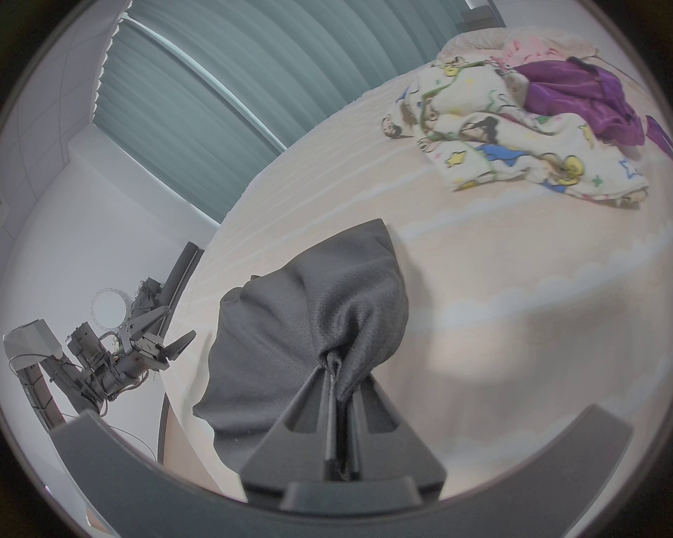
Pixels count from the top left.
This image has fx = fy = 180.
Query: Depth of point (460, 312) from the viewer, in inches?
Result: 3.6in
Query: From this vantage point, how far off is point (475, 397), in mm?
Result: 65mm
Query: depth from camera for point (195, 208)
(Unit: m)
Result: 1.982m
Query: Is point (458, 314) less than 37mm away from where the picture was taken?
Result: no
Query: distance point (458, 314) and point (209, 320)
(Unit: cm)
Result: 43.5cm
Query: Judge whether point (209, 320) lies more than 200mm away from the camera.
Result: yes
